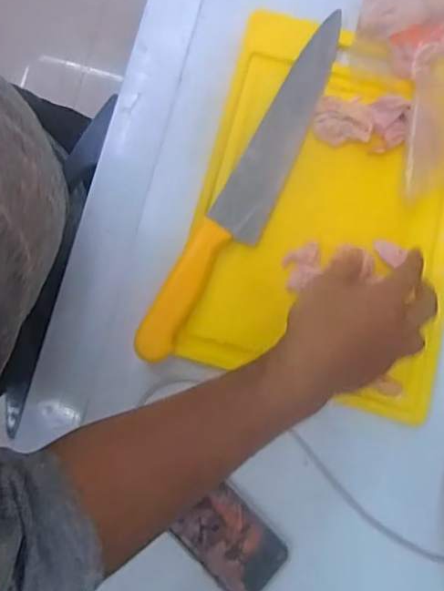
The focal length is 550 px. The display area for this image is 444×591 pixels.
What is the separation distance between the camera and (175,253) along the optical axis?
52.8 centimetres

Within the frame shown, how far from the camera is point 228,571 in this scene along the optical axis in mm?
546

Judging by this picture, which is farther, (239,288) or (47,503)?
(239,288)

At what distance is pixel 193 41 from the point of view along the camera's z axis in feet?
1.719

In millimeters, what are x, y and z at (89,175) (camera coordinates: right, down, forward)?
(-136, -126, 551)

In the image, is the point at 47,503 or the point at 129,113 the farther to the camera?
the point at 129,113

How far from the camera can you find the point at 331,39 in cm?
50.8

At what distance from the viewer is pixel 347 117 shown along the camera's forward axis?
0.505 metres

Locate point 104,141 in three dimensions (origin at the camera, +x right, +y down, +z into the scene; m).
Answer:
(-0.121, -0.160, 0.545)

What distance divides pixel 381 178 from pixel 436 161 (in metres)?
0.051

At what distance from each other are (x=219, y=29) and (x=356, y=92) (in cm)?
15.3

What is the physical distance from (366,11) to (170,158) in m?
0.240

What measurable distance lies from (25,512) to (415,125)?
1.413 feet

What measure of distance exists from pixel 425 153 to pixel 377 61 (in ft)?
0.351

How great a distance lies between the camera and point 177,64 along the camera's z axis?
52.7 cm

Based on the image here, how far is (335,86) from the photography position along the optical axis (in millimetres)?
513

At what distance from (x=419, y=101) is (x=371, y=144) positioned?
0.192 feet

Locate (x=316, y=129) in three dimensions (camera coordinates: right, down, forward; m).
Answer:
(0.091, -0.161, 0.513)

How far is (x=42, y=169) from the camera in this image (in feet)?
1.324

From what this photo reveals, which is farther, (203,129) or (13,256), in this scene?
(203,129)

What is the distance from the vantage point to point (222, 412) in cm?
46.7
